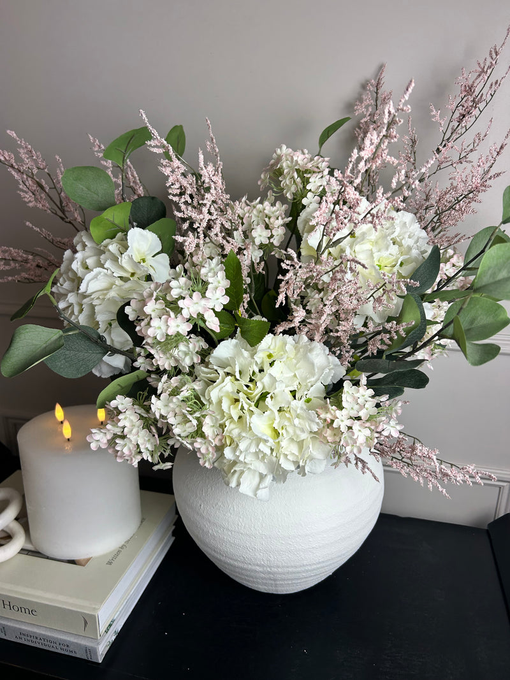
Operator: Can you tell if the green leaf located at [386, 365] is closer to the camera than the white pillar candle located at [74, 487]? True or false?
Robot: True
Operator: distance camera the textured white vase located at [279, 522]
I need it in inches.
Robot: Approximately 35.7 inches
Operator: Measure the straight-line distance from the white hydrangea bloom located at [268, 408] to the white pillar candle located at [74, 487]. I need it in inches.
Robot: Approximately 12.6 inches
